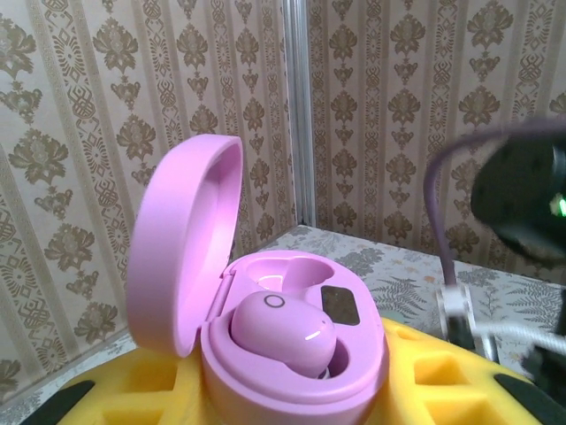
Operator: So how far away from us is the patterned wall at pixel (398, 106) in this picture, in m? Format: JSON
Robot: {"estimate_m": 0.722}
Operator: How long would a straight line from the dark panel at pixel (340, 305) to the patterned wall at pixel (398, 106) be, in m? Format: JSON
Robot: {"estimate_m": 0.722}
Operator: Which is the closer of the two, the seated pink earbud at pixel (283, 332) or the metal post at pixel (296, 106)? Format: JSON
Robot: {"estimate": "seated pink earbud"}
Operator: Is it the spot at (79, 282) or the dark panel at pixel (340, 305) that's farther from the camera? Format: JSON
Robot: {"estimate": "spot at (79, 282)"}
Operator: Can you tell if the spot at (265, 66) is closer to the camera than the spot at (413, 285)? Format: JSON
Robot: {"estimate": false}
